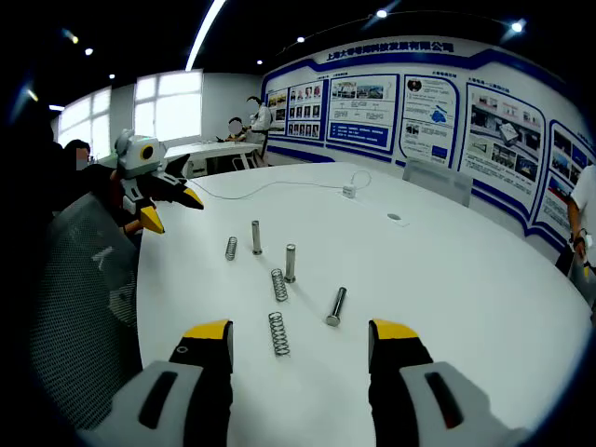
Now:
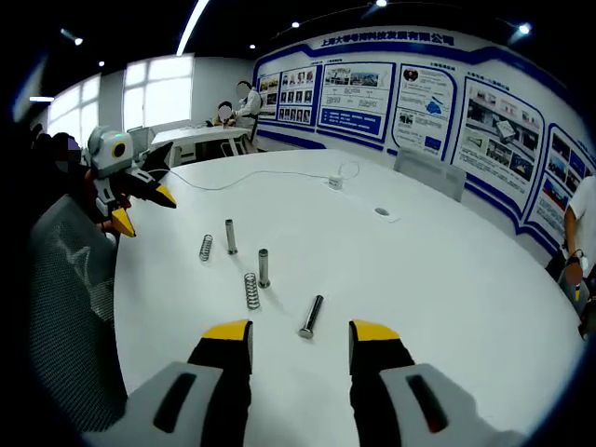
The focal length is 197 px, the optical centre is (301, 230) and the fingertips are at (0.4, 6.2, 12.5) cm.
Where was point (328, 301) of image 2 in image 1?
[350, 293]
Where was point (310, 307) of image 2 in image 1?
[335, 298]
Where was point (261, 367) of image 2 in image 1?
[290, 354]
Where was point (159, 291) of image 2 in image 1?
[185, 287]
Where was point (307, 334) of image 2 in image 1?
[334, 321]
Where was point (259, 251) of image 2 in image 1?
[286, 247]
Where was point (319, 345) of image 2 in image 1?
[344, 332]
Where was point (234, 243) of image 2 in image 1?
[259, 244]
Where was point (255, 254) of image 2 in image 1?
[282, 251]
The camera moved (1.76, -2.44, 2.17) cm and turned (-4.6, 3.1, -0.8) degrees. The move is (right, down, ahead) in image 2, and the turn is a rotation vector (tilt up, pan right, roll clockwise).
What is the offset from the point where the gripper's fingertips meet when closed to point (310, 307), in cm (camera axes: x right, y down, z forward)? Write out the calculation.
Same point in image 1: (335, 298)
Lens distortion: small
With the camera's turn undone = (335, 298) rotated by (4.6, -3.1, 0.8) degrees = (323, 281)
Disparity in y = 281 − 307 = -26 px
Pixels from centre = 281 − 230 = 51 px
Depth = (focal length × move down − pixels from centre × move ahead) ÷ disparity = (197 × (-2.44) − 51 × 2.17) ÷ (-26) = (-480.68 − 110.67) ÷ (-26) = -591.35 ÷ (-26) = 22.7 cm
Right of the camera ≈ 1.1 cm
Down from the camera ≈ 9.5 cm
From the fingertips = (right, down, depth) − fingertips = (1.1, 9.5, 22.7) − (0.4, 6.2, 12.5) = (0.7, 3.3, 10.2) cm
Between the fingers? no
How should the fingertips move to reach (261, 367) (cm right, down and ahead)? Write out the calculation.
Same point in image 1: (290, 354)
Lens distortion: too large to triangulate
Estimated depth ≈ 16.1 cm
Right of the camera ≈ -4.1 cm
Down from the camera ≈ 13.8 cm
From the fingertips = (right, down, depth) − fingertips = (-4.1, 13.8, 16.1) − (0.4, 6.2, 12.5) = (-4.5, 7.6, 3.6) cm
Between the fingers? no
